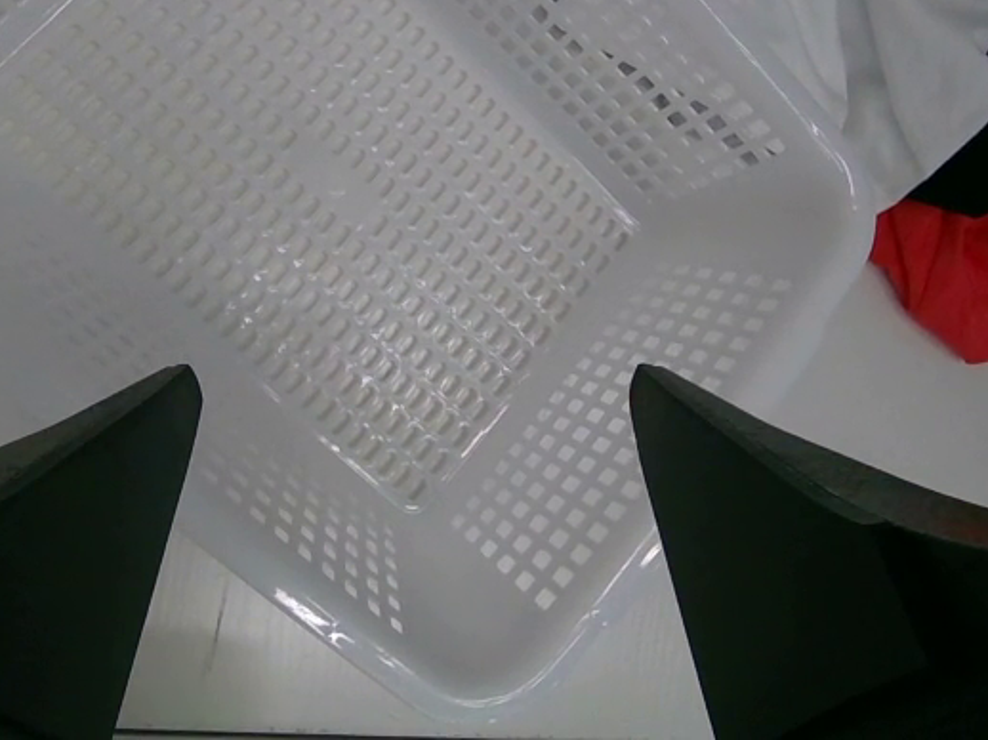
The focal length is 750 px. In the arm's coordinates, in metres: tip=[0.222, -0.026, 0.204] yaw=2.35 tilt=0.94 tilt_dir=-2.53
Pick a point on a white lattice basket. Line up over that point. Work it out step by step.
White lattice basket: at (363, 121)
Spot straight below the gripper: (321, 348)
Offset right in the picture ≈ 0.018 m
Offset up in the picture ≈ 0.103 m
Picture right, in the arm's axes = (cos(yaw), sin(yaw)) = (cos(2.35), sin(2.35)) = (-0.703, 0.711)
Picture up, in the arm's axes = (-sin(yaw), cos(yaw)) = (-0.711, -0.703)
Move = offset right × picture right + offset up × picture up = 0.018 × (-0.703, 0.711) + 0.103 × (-0.711, -0.703) = (-0.086, -0.060) m
New position = tip + move = (0.222, -0.026) + (-0.086, -0.060) = (0.136, -0.086) m
Distance to move = √((-0.086)² + (-0.060)²) = 0.105 m
Lined up already (within 0.02 m)? 0.105 ≥ 0.02, so no
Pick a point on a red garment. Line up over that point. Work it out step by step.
Red garment: at (956, 267)
Spot straight below the gripper: (321, 348)
Offset right in the picture ≈ 0.331 m
Offset up in the picture ≈ 0.040 m
Picture right, in the arm's axes = (cos(yaw), sin(yaw)) = (cos(2.35), sin(2.35)) = (-0.703, 0.711)
Picture up, in the arm's axes = (-sin(yaw), cos(yaw)) = (-0.711, -0.703)
Move = offset right × picture right + offset up × picture up = 0.331 × (-0.703, 0.711) + 0.040 × (-0.711, -0.703) = (-0.261, 0.207) m
New position = tip + move = (0.222, -0.026) + (-0.261, 0.207) = (-0.039, 0.181) m
Distance to move = √((-0.261)² + 0.207²) = 0.333 m
Lined up already (within 0.02 m)? 0.333 ≥ 0.02, so no
